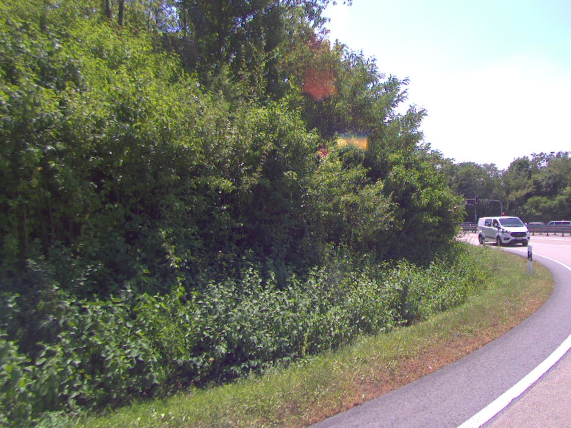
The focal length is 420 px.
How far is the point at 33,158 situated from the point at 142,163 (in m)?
1.56

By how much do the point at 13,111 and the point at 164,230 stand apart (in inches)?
84.0

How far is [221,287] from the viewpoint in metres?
6.34

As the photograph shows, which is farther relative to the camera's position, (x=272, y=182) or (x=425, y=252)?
(x=425, y=252)

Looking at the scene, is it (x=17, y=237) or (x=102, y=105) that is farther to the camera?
(x=17, y=237)

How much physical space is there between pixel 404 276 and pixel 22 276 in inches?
238

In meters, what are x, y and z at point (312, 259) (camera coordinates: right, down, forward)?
(0.55, 0.87, 8.26)

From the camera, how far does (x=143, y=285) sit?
554 cm

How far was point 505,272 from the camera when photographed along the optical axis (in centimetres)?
1356

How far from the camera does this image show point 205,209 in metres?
7.35

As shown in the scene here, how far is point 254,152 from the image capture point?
7.58 meters

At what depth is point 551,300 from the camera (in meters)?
8.38

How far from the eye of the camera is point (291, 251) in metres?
8.53

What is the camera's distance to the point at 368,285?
7491 millimetres

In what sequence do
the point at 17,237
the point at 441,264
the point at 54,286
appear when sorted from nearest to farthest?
1. the point at 54,286
2. the point at 17,237
3. the point at 441,264

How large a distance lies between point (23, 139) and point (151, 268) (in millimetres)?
2208

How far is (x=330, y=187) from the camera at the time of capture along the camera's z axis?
9126mm

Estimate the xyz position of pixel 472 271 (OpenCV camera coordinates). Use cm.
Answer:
(540, 159, 1169)

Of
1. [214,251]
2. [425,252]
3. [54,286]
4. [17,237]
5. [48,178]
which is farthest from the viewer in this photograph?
[425,252]

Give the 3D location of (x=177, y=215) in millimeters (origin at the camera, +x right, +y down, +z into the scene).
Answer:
(-1608, 29, 6518)

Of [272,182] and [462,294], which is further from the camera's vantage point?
[462,294]

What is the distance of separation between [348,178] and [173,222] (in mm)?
4324

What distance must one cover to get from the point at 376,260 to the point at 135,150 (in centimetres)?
614
